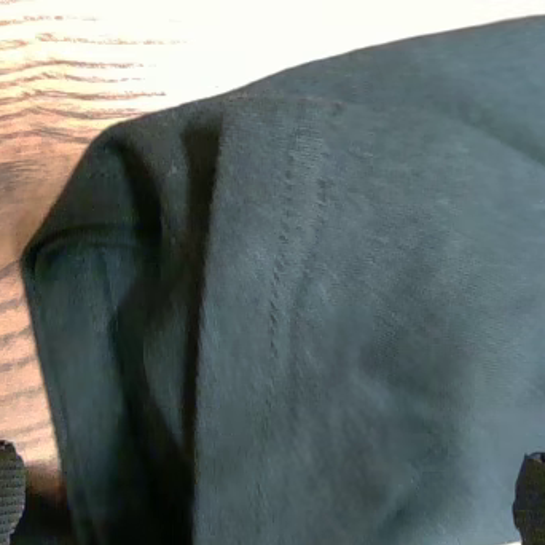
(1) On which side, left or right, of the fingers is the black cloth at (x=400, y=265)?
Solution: Going by the photo, right.
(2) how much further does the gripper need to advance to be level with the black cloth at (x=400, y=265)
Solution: 2.6 inches in the pointing direction.
